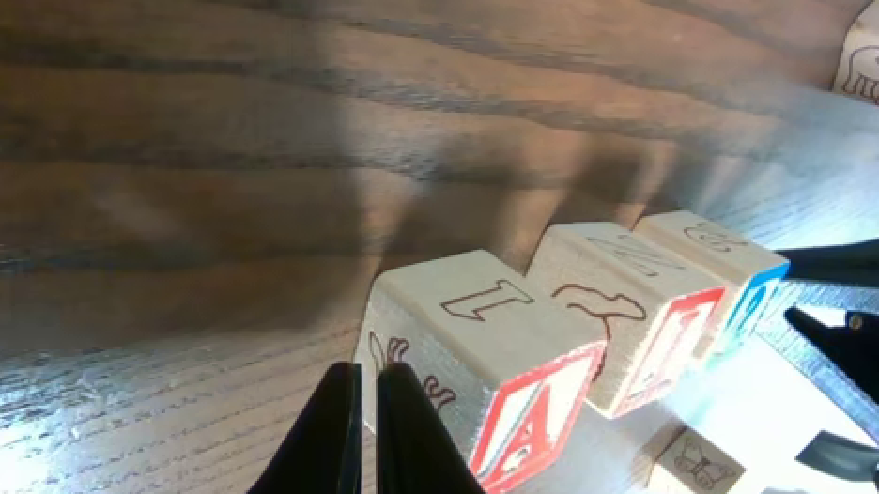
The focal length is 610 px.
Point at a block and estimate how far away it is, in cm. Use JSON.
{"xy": [504, 355], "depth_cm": 9.2}
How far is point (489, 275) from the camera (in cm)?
11.2
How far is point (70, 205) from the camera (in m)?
0.07
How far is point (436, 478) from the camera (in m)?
0.06
